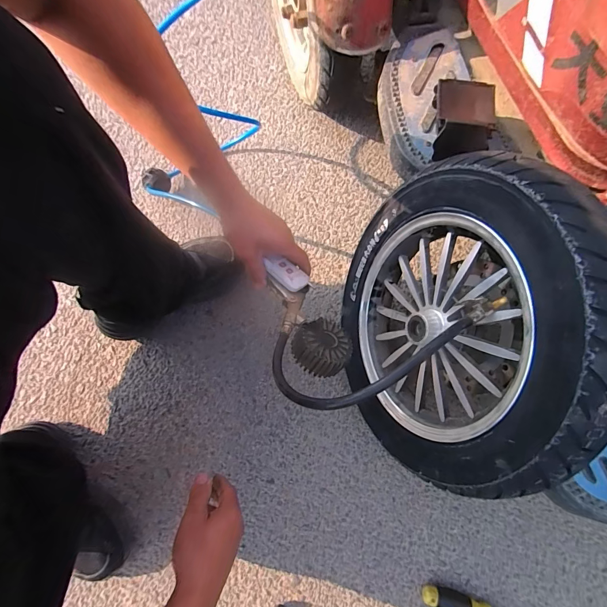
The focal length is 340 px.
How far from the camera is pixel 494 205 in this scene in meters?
0.312

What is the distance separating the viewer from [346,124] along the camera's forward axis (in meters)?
0.737

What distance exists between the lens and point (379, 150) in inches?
27.67

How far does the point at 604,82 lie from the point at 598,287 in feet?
0.751

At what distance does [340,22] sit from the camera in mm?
469

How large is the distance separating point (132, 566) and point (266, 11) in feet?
3.648

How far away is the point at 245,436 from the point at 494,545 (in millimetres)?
444

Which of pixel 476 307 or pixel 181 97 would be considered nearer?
pixel 476 307

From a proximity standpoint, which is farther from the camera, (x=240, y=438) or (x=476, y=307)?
(x=240, y=438)

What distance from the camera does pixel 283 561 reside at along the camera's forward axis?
0.500 meters

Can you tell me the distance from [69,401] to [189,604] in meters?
0.440

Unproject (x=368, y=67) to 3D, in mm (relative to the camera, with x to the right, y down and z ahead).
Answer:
(146, -502, 768)

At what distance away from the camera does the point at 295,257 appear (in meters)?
0.457

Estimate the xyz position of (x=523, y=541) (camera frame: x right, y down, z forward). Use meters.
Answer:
(0.360, 0.389, 0.483)

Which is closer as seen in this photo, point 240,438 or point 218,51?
point 240,438

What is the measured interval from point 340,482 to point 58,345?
0.545 metres

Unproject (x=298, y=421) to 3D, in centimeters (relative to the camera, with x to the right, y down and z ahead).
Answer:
(-0.6, 20.5, 56.2)

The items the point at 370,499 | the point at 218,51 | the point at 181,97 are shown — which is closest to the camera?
the point at 181,97

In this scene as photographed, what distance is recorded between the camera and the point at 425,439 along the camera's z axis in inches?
15.15

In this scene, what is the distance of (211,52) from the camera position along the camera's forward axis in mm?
801

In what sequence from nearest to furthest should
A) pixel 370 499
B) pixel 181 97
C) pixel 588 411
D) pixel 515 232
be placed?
pixel 588 411 < pixel 515 232 < pixel 181 97 < pixel 370 499

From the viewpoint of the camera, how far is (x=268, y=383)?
1.907ft

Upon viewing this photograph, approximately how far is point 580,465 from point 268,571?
0.475 meters
